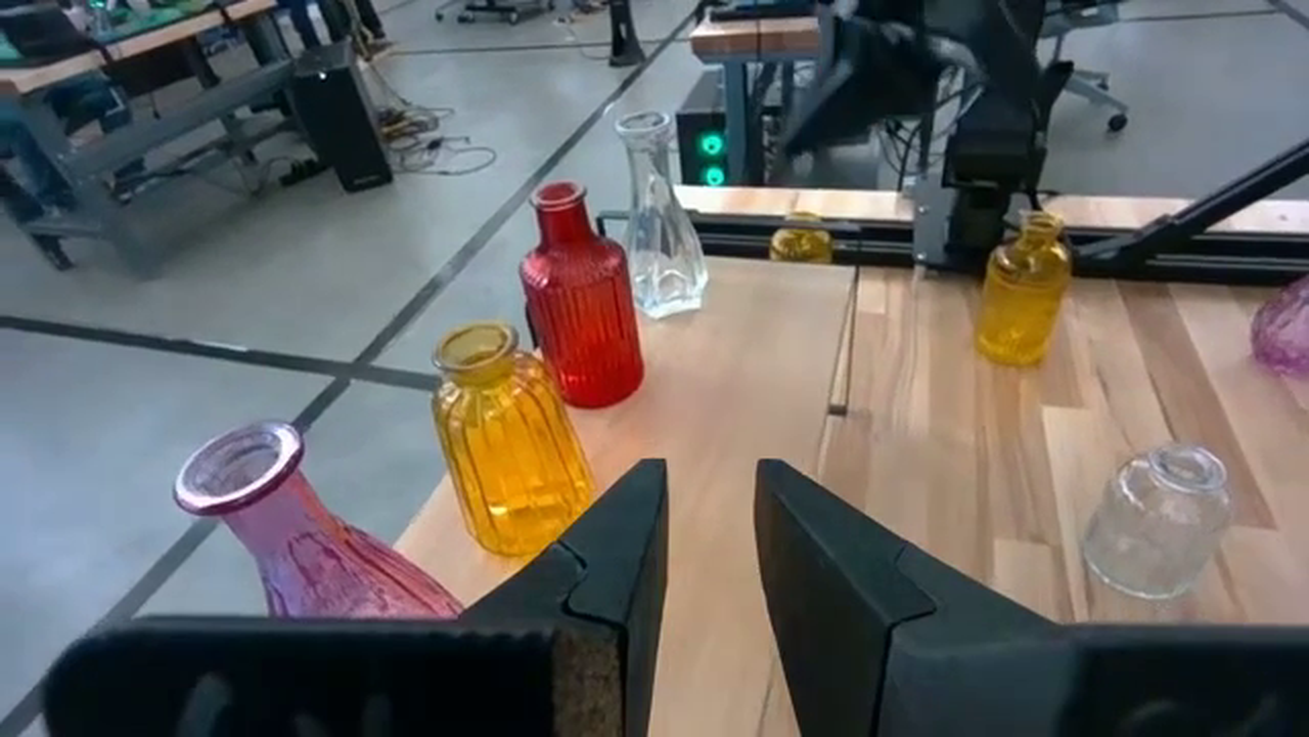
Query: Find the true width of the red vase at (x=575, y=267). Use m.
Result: 0.056 metres.
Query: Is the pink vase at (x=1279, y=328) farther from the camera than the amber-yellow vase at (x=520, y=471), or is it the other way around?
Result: The pink vase.
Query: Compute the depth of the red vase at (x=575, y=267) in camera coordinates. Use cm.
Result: 35.1 centimetres.
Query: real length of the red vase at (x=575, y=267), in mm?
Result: 129 millimetres.
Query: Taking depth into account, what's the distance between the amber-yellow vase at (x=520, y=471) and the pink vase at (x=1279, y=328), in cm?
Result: 62.8 centimetres.
